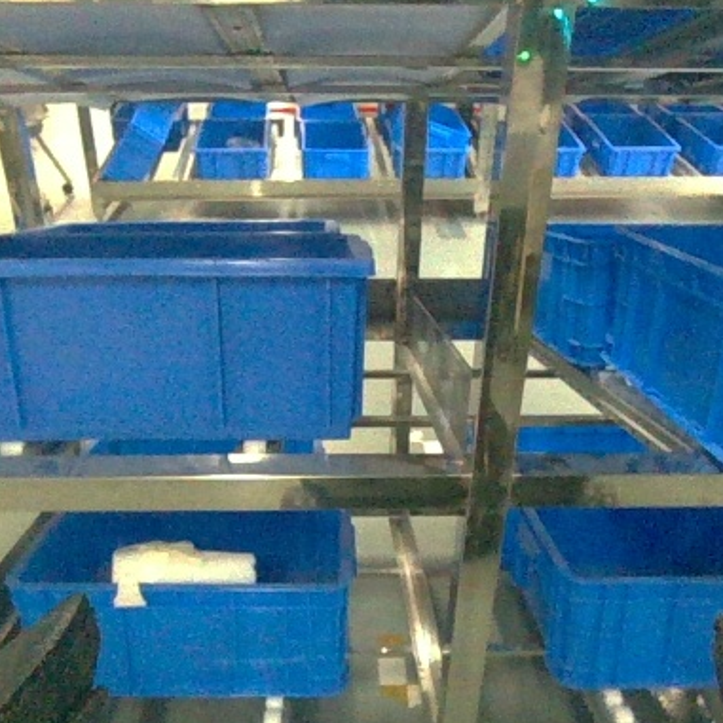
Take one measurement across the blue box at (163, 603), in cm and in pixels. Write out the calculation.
Actual size ≈ 40.2 cm
Opposite edges: (14, 603), (346, 603)
Apparent size = 346 − 14 = 332 px
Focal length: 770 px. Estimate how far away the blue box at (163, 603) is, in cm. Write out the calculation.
Depth = focal length × actual size ÷ apparent size = 770 × 40.2 ÷ 332 = 93.2 cm
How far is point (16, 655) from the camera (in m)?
0.088
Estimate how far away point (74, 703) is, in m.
0.090
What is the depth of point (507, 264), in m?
0.599
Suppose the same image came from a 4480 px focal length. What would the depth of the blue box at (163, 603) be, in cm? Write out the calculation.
Depth = focal length × actual size ÷ apparent size = 4480 × 40.2 ÷ 332 = 542.5 cm
